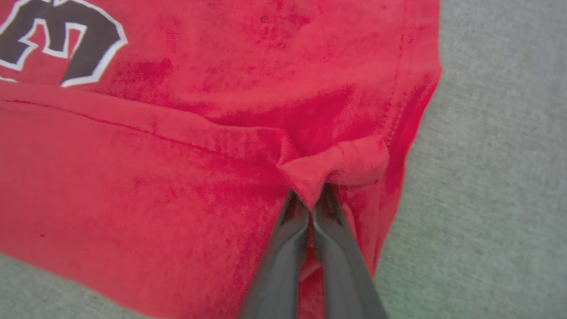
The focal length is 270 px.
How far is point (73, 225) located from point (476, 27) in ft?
0.67

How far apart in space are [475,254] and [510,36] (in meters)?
0.11

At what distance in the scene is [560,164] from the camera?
0.10 meters

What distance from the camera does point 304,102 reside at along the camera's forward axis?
0.358 ft

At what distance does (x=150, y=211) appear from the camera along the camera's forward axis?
0.11 metres

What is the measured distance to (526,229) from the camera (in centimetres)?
9.7

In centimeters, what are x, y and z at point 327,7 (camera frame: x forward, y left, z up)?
(12.9, -2.1, 7.4)

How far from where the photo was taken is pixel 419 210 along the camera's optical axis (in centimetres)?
10.3

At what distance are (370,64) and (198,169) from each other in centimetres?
8.6

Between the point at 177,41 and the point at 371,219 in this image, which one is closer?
the point at 371,219

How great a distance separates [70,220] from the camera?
0.365 ft

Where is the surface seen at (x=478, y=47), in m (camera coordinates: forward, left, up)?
(0.124, -0.096, 0.056)

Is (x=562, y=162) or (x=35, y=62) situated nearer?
(x=562, y=162)

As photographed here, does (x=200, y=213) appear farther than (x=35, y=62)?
No

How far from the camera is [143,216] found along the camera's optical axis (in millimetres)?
110

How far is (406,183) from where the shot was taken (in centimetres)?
10.6

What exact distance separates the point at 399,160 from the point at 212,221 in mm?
78

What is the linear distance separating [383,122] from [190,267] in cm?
9.4

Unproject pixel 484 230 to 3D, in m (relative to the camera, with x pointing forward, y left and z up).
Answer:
(0.099, -0.081, -0.028)

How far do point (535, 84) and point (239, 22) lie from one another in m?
0.14

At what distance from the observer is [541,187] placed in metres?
0.10
